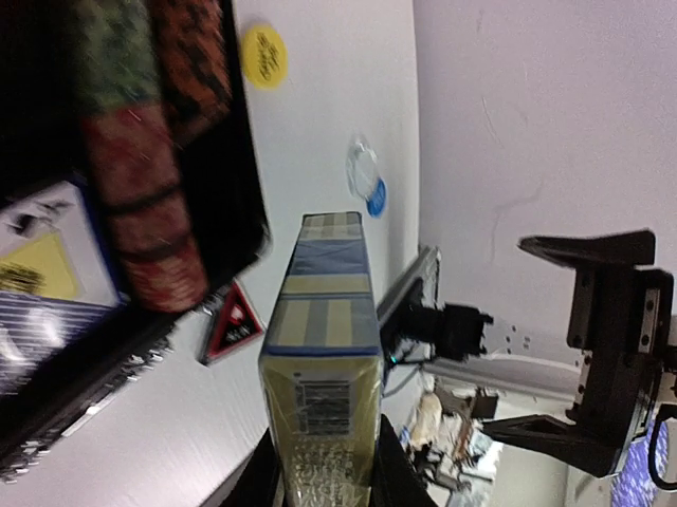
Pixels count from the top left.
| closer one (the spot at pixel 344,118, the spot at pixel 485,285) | The spot at pixel 344,118. |
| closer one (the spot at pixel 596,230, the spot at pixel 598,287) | The spot at pixel 598,287. |
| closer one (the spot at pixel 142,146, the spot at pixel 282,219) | The spot at pixel 142,146. |
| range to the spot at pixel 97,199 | 13.3 cm. |
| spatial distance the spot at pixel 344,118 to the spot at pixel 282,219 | 13.9 cm. |
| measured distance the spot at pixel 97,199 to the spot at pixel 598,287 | 27.9 cm. |
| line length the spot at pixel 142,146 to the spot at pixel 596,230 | 69.3 cm. |
